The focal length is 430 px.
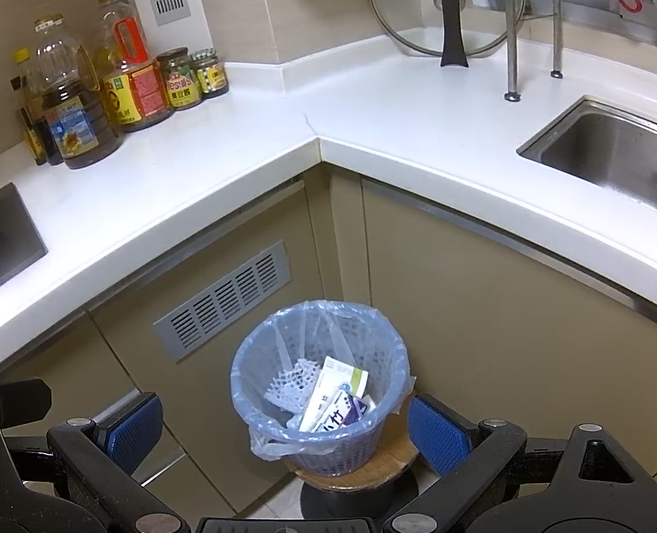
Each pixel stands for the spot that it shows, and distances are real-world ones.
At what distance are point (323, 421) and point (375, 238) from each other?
0.278 meters

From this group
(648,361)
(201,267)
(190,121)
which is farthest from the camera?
(190,121)

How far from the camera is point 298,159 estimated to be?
58.1cm

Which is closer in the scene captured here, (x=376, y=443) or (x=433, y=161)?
(x=433, y=161)

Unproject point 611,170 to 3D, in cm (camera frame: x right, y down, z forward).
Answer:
(55.4, -19.4, 70.8)

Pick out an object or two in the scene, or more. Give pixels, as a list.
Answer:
- purple-printed packet [349, 410]
- small mesh trash bin [320, 393]

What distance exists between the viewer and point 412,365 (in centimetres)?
75.3

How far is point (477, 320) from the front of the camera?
1.857 ft

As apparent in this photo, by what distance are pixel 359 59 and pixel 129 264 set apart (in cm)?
66.7

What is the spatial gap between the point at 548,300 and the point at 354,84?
0.538m

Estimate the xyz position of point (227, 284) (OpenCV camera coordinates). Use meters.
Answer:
(-0.141, 0.024, 0.604)

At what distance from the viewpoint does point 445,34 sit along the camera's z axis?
0.792m

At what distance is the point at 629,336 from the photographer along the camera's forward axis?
0.379m

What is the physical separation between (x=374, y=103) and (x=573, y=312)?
0.444 m

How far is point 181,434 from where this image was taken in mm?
652

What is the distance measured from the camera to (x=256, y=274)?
25.13 inches

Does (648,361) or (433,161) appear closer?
(648,361)

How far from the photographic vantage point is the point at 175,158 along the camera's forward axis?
618 millimetres
